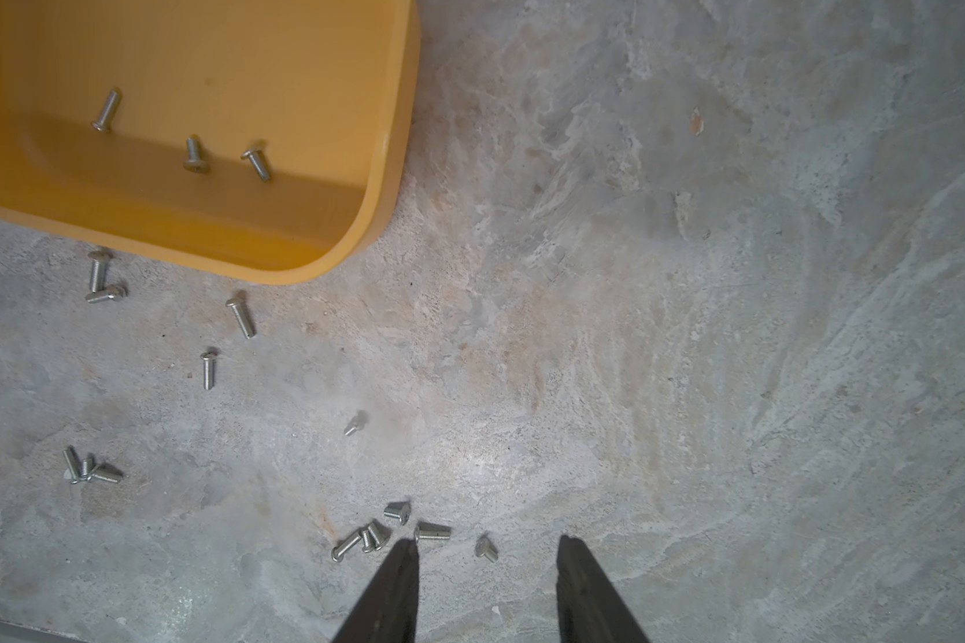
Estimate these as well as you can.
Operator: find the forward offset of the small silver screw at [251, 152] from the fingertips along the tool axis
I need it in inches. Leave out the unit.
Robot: 6.9
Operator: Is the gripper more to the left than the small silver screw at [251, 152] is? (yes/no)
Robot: no
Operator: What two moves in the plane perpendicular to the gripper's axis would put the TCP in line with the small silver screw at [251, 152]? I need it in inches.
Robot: 5.3 to the left and 3.0 up
